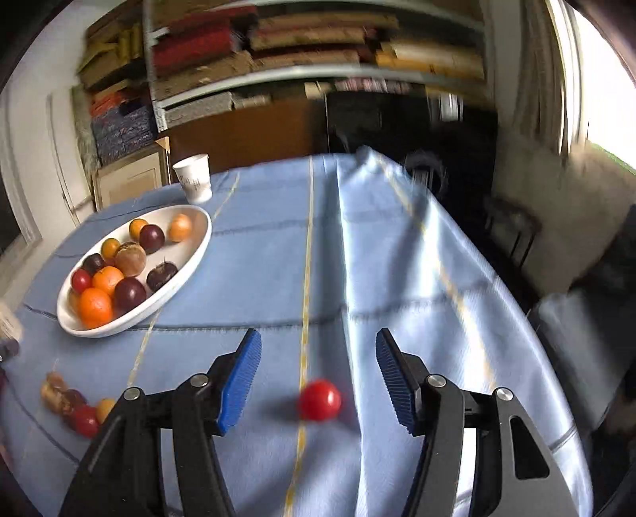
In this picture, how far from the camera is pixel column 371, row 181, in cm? It's 39.8 cm away.
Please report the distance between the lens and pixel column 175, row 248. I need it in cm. 29.2 cm or so.
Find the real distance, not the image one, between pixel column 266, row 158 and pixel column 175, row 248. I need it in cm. Around 99.8 cm.
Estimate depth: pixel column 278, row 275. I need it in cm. Estimated at 24.5 cm.
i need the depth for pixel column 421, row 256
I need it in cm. It's 23.5 cm away.
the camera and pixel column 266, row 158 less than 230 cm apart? Yes
